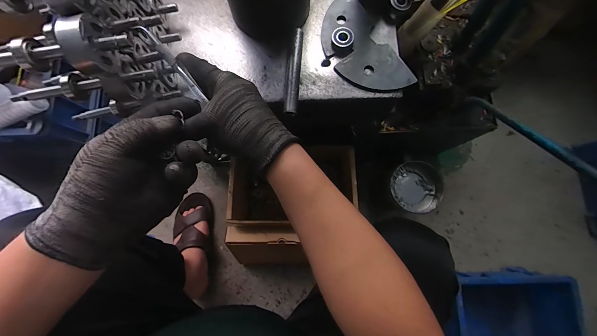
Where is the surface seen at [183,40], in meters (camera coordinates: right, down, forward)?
(-0.192, -0.212, 0.427)

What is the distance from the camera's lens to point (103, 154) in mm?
204

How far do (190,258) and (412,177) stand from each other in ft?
2.02

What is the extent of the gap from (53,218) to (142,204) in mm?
60

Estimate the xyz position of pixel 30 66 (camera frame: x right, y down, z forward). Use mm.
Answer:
(-254, -96, 244)

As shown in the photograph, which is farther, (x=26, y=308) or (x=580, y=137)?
(x=580, y=137)

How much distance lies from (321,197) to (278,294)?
0.64 m

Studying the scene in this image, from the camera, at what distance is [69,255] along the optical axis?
20.8cm

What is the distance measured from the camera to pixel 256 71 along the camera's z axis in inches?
16.37

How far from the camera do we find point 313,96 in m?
0.41

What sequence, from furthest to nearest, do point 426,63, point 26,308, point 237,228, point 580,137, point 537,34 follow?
point 580,137 > point 537,34 > point 237,228 > point 426,63 > point 26,308

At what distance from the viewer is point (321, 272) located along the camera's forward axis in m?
0.28

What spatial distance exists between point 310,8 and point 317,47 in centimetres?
7.5

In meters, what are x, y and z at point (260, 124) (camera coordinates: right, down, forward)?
(-0.039, -0.045, 0.262)

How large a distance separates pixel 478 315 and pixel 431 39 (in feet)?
2.82

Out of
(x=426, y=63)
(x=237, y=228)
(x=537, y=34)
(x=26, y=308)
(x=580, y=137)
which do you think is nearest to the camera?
(x=26, y=308)

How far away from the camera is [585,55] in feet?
2.92

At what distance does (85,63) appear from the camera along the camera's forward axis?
238mm

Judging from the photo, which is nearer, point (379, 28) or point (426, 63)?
point (379, 28)

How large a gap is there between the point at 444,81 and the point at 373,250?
0.41 meters

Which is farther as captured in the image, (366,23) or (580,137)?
(580,137)

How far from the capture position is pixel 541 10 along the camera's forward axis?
726 millimetres

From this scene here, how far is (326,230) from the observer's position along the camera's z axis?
0.26m
